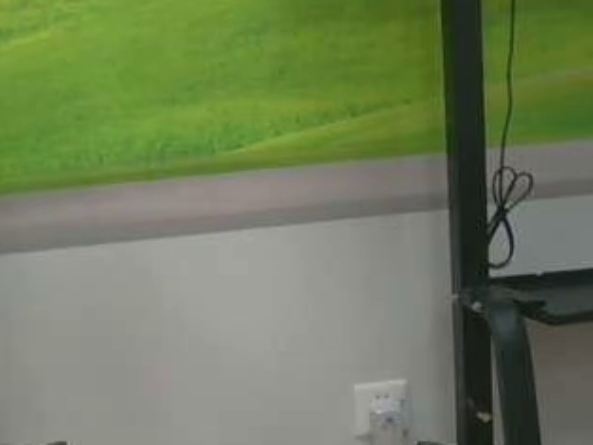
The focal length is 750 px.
From where this photo was taken, how far away is the wall socket seen at 383,413 (meters)?
Answer:
1.141
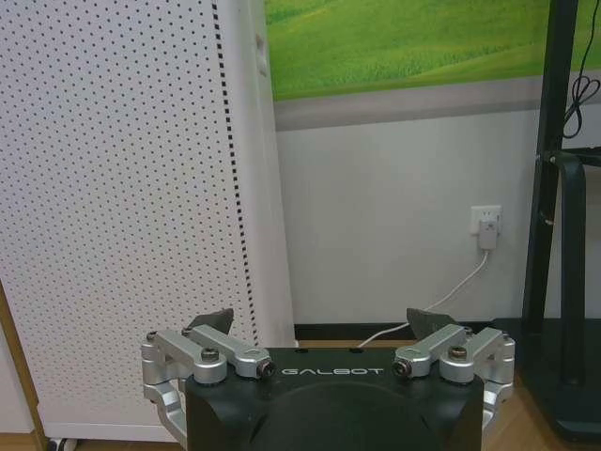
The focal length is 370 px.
From where this photo was taken, how far away is the spot at pixel 378,190 (meters)?
Answer:
1.088
